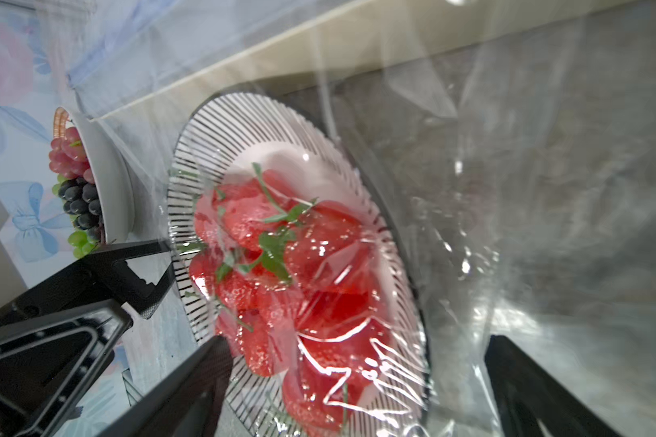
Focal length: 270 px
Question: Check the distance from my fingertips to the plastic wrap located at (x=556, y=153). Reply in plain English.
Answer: The gap is 3.7 inches.

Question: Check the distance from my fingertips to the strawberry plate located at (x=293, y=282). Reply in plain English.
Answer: The gap is 1.9 inches.

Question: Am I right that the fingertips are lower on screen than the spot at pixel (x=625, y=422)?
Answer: No.

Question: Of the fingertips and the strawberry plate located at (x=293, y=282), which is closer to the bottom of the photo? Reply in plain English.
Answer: The fingertips are nearer the bottom of the photo than the strawberry plate located at (x=293, y=282).

